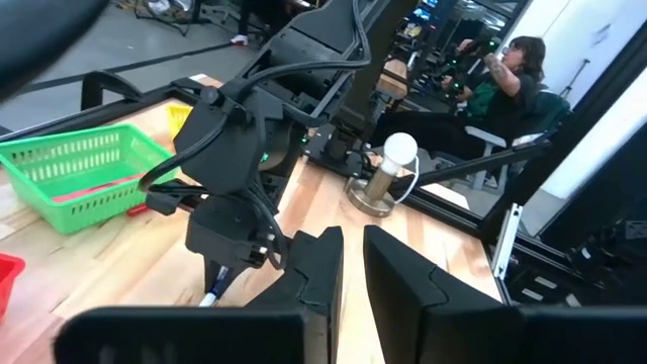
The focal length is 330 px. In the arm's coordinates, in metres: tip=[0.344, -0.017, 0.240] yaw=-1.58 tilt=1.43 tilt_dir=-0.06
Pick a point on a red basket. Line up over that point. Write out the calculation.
Red basket: pixel (16, 267)
Where the gripper would land: below the picture
Error right in the picture ~ -0.194 m
Error up in the picture ~ 0.097 m
Picture right, in the arm's axes = (cos(yaw), sin(yaw)) = (cos(-1.58), sin(-1.58)) = (-0.009, -1.000)
Picture up, in the arm's axes = (-sin(yaw), cos(yaw)) = (1.000, -0.009)
Move = error right * picture right + error up * picture up = -0.194 * (-0.009, -1.000) + 0.097 * (1.000, -0.009) = (0.099, 0.193) m
Goal = tip + move = (0.344, -0.017) + (0.099, 0.193) = (0.443, 0.176) m
Length of the move = sqrt(0.099**2 + 0.193**2) = 0.217 m
Lined up to begin with (within 0.02 m)? 0.217 >= 0.02, so no
